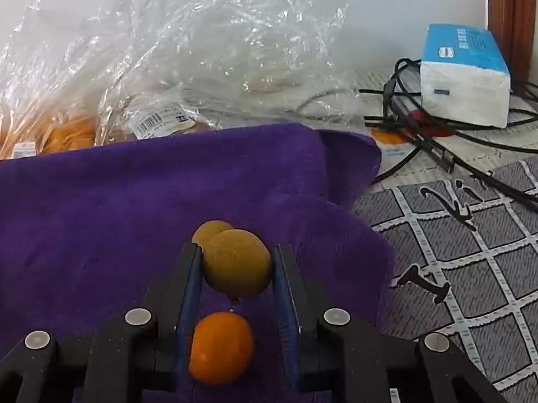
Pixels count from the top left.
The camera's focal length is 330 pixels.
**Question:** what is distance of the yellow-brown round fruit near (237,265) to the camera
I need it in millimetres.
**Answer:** 103 millimetres

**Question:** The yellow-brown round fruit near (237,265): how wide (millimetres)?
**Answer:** 22 millimetres

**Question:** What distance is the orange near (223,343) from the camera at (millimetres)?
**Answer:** 131 millimetres

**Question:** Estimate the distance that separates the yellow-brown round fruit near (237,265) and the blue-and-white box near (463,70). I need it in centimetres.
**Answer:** 26.0 centimetres

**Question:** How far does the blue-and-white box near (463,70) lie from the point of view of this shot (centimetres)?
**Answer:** 23.0 centimetres

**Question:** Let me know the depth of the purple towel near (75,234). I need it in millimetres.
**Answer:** 242 millimetres

